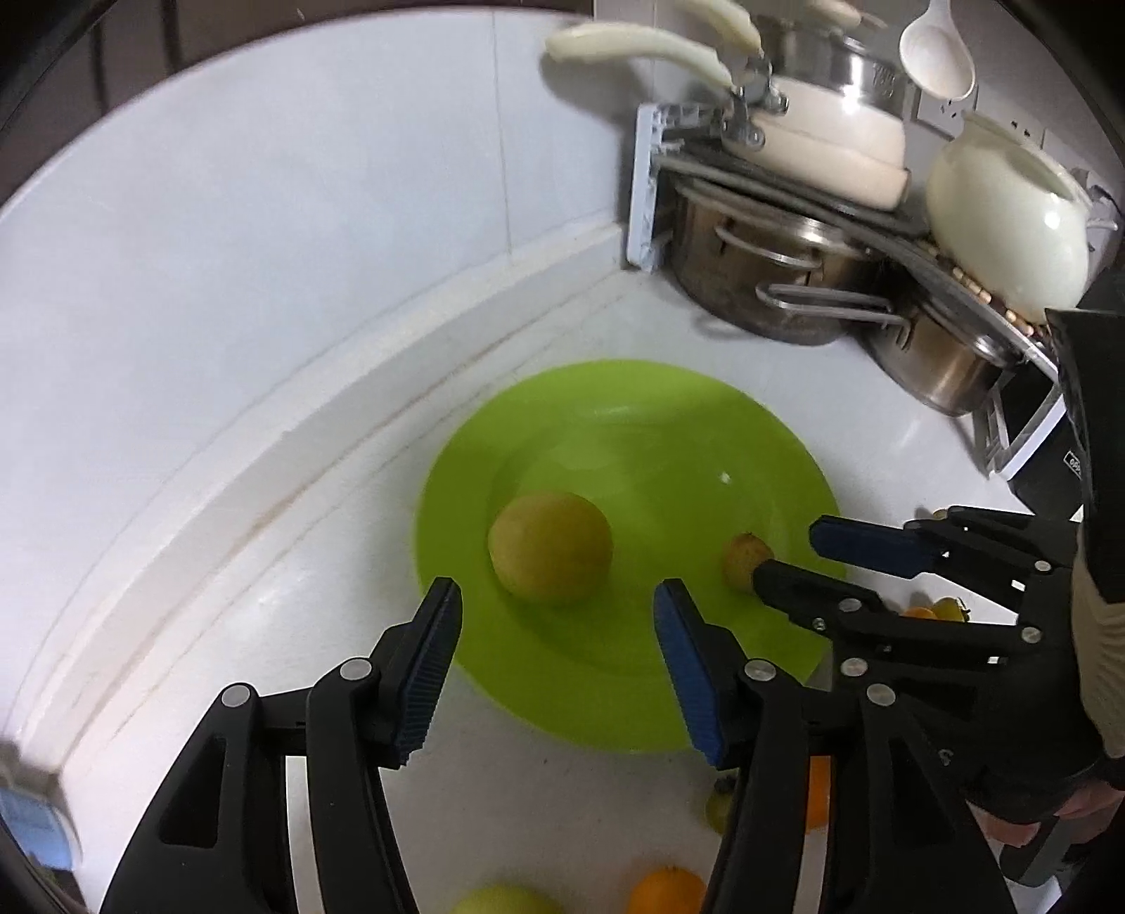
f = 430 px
The real-world width of the big yellowish fruit at 550,547 is close to 5.3 cm.
From the worktop at 563,795 to the big yellowish fruit at 550,547 it is 11.0 cm.
Between the small brown fruit at 742,563 and the green plate at 633,436, the one lying at greater depth is the green plate.
